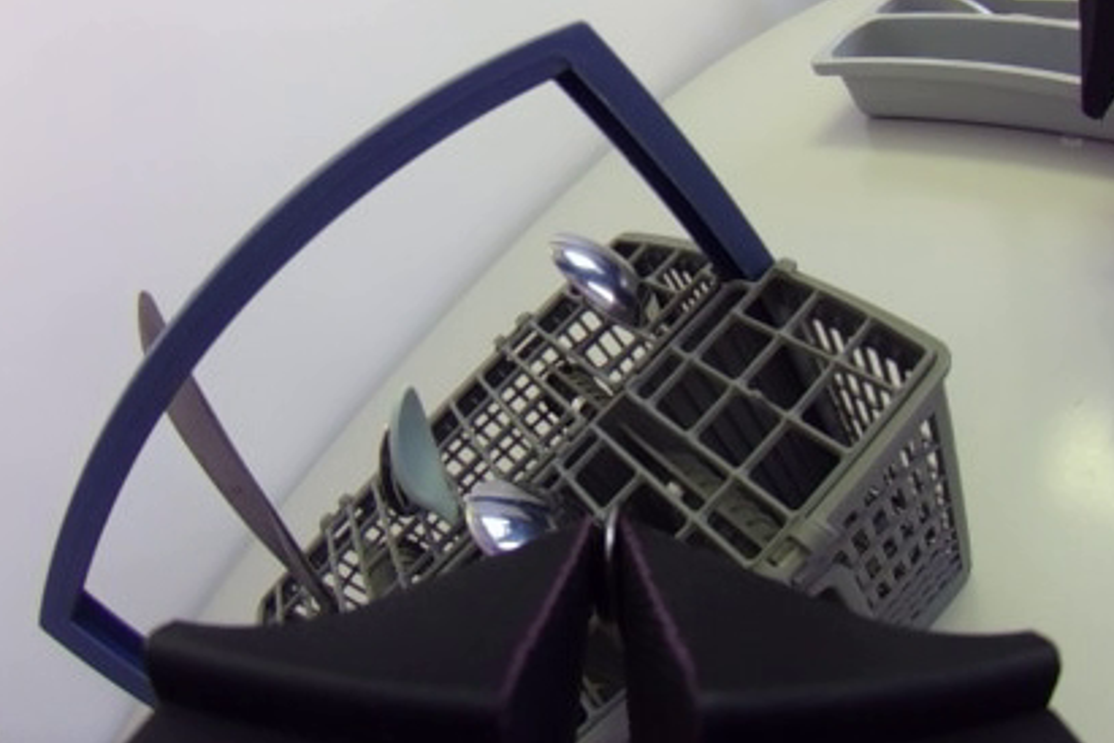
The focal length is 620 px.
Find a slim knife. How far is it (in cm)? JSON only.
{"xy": [212, 459], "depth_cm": 15.5}
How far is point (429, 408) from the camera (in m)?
0.494
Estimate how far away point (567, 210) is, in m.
0.598
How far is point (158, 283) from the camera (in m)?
0.452
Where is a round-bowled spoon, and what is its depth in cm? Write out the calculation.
Location: (592, 277)
Edge pixels: (556, 239), (643, 313)
Size in the image = √((643 - 556)² + (313 - 239)²) = 114 px
Physical size ≈ 3.5 cm
Depth = focal length · physical size / size in the image = 620 · 3.5 / 114 = 19.0 cm
